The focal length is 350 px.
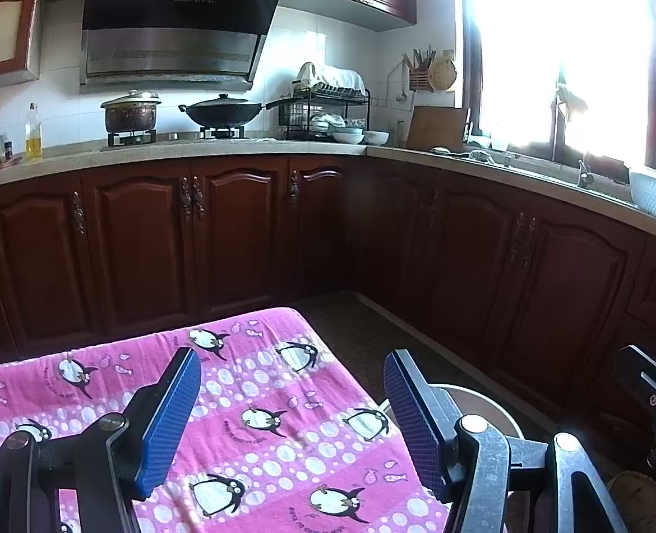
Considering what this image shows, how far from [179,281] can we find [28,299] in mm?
615

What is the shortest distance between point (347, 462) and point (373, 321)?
4.318 feet

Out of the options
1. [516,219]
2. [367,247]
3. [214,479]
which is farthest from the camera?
[367,247]

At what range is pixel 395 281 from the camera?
61.34 inches

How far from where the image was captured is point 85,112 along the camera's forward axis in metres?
1.208

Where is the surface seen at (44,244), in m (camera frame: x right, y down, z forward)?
(-0.961, -0.081, 0.885)

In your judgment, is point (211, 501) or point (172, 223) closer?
point (211, 501)

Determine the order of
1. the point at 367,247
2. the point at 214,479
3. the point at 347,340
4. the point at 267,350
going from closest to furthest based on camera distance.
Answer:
the point at 214,479
the point at 267,350
the point at 347,340
the point at 367,247

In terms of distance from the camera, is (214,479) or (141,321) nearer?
(214,479)

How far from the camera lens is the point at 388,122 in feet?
6.803

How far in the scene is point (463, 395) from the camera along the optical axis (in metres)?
0.565

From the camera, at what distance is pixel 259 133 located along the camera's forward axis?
1.767 metres

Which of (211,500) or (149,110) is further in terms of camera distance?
(149,110)

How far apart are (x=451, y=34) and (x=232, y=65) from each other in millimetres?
1234

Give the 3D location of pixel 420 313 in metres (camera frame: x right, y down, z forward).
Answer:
(0.406, 0.201, 1.461)

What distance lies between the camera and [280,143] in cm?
129.2

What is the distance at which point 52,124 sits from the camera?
1.118 metres

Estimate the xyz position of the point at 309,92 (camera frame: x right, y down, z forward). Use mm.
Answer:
(-81, -908, 1649)

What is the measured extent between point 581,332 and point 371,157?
113.7 cm

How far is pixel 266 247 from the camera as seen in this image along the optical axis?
56.50 inches

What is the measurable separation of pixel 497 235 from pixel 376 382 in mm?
691

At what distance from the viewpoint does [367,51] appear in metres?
1.997

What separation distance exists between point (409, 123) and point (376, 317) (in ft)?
3.906
